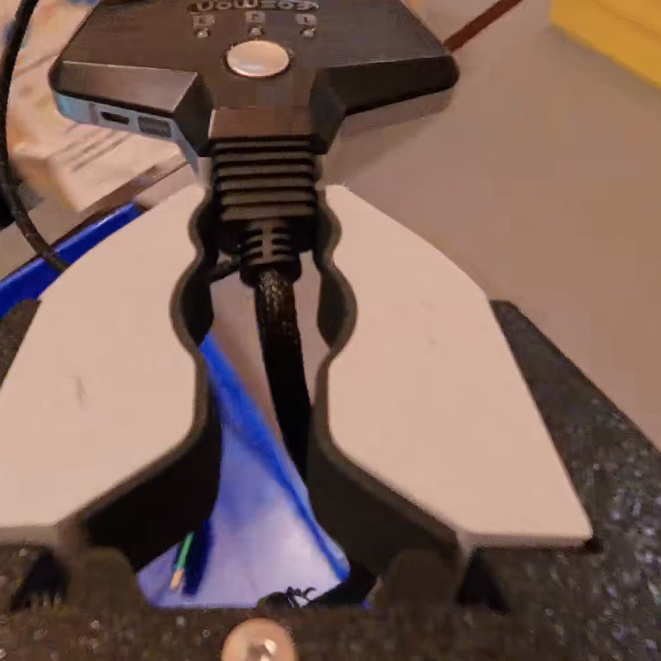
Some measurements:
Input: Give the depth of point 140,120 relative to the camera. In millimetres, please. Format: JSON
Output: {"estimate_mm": 137}
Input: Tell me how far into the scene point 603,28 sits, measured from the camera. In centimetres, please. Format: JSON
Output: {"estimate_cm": 49.8}
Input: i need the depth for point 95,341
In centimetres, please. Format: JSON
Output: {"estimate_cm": 8.3}
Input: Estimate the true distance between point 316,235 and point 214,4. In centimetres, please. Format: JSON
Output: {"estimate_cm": 7.4}
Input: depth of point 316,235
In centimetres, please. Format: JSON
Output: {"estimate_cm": 12.5}
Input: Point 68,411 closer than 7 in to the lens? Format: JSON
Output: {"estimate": true}
